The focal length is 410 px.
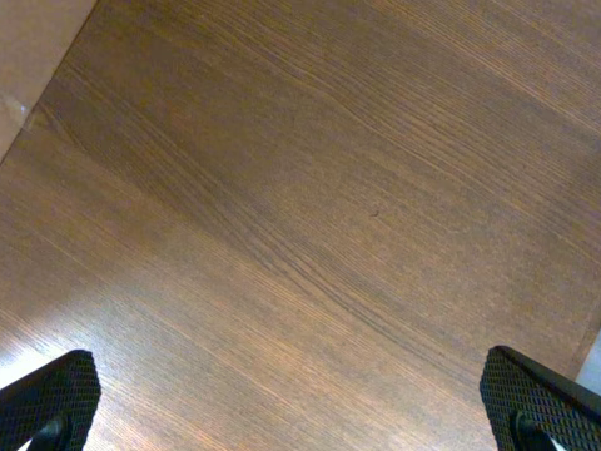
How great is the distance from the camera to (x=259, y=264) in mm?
402

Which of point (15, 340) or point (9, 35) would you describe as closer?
point (9, 35)

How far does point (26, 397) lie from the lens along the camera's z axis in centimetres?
7.0

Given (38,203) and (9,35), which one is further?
(38,203)

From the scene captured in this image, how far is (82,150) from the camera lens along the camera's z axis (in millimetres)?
415

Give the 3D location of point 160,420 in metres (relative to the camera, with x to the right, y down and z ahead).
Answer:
(-0.141, 0.196, 0.404)

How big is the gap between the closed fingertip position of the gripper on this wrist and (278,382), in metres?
0.327

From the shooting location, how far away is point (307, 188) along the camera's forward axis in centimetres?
40.2

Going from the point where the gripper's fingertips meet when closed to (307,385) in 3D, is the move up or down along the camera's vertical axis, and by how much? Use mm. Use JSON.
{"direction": "down", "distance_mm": 122}

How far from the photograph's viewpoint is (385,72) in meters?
0.401

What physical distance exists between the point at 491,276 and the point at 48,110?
18.83 inches

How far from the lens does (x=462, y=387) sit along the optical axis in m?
0.388

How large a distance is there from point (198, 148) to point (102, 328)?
0.685 feet

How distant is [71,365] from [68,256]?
381 millimetres

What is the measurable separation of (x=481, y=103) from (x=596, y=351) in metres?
0.258

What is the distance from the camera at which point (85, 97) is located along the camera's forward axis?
1.367 feet

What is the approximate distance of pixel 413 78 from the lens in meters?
0.399

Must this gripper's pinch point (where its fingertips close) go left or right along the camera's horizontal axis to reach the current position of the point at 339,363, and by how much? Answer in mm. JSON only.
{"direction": "right", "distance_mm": 41}

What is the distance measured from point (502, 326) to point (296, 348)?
199mm

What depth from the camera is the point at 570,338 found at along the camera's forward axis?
384mm

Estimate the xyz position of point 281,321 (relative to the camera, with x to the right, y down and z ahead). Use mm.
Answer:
(-19, 94, 400)

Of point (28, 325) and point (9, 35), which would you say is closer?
point (9, 35)

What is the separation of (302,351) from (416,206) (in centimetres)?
18.0

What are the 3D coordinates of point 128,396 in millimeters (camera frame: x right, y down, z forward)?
(-175, 174, 407)

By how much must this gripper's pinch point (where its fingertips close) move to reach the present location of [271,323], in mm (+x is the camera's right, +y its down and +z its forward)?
(-26, 63, 305)
